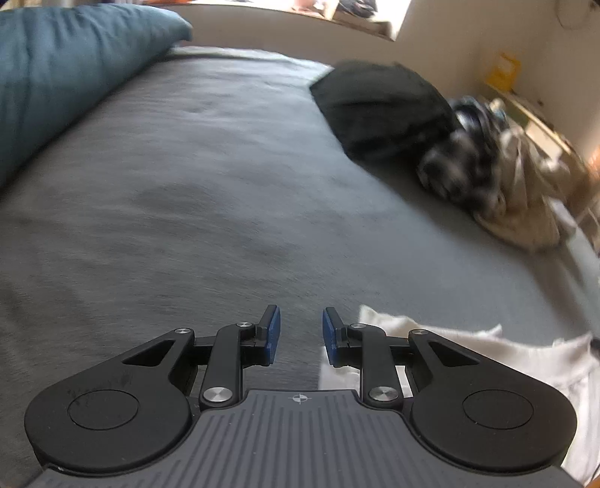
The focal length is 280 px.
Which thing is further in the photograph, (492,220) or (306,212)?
(492,220)

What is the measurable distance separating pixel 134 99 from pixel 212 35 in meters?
1.079

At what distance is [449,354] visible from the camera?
3.18 inches

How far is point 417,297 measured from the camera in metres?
0.255

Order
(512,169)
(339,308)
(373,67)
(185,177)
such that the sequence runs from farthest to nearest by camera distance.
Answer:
1. (373,67)
2. (512,169)
3. (185,177)
4. (339,308)

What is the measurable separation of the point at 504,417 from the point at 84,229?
0.308 metres

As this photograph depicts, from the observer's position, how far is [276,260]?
0.803ft

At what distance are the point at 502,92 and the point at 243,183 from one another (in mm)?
1933

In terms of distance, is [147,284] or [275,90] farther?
[275,90]

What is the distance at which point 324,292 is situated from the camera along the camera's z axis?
235 millimetres

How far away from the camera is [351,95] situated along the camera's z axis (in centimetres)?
41.0

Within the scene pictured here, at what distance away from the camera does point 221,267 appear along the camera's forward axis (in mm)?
227

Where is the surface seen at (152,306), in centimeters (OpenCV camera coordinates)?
(-11.4, 4.5, 18.9)

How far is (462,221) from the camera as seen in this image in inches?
14.18

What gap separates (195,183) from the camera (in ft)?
0.924

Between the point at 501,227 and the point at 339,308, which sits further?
the point at 501,227

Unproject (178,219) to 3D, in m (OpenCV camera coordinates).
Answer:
(-0.116, -0.027, 0.247)

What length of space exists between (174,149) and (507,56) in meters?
2.007

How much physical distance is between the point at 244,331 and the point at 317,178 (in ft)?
0.865

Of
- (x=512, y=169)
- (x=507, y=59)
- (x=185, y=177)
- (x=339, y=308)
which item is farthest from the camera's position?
(x=507, y=59)

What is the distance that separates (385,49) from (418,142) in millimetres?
1402

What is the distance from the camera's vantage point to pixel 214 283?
0.217m

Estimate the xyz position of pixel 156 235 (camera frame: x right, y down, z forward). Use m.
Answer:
(-0.131, -0.011, 0.229)
